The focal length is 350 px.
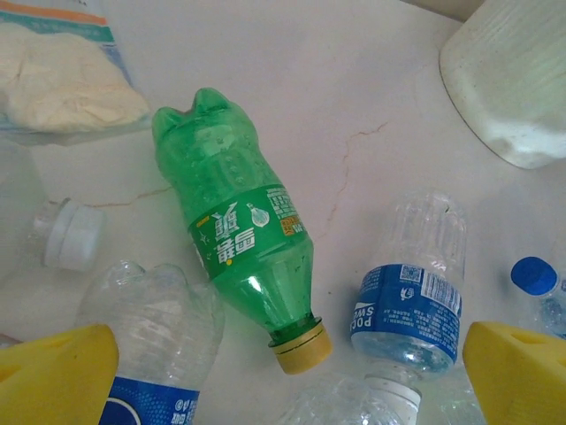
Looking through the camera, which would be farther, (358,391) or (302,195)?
(302,195)

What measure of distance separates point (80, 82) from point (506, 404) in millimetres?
248

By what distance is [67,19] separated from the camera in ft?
0.75

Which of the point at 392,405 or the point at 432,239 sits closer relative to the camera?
the point at 392,405

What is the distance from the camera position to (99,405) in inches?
3.43

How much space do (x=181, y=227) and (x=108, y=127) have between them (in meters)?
0.08

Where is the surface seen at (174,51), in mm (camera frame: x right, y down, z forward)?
(-84, -123, 266)

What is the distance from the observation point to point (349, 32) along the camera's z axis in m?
0.39

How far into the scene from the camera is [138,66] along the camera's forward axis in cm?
24.6

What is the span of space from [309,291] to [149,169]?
0.412ft

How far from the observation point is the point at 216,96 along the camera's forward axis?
0.633ft

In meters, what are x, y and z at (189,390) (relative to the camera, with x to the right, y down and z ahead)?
(-0.037, 0.070, 0.136)

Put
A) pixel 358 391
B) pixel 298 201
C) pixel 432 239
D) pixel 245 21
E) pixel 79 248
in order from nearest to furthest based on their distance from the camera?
1. pixel 79 248
2. pixel 358 391
3. pixel 432 239
4. pixel 298 201
5. pixel 245 21

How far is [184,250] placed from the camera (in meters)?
0.21

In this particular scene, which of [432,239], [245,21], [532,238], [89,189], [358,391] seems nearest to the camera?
[358,391]

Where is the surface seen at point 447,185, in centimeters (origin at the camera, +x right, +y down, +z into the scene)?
(17.0, -2.8, 36.0)

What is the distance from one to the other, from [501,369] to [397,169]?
0.893 feet

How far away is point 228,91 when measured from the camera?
0.902 feet

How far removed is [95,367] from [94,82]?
0.619ft

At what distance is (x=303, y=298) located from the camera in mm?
184

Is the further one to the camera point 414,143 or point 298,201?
point 414,143

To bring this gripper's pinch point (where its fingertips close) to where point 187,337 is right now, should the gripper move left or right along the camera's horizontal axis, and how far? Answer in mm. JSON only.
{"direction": "left", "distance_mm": 40}

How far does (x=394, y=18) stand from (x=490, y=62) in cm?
13.9

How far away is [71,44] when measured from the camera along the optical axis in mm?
220

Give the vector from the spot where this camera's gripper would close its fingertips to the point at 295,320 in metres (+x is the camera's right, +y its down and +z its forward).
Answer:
(0.005, 0.022, 0.087)

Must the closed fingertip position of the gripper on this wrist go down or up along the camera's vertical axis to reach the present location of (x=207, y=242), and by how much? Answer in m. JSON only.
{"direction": "up", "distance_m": 0.020}

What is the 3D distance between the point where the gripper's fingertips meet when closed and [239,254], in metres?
0.08
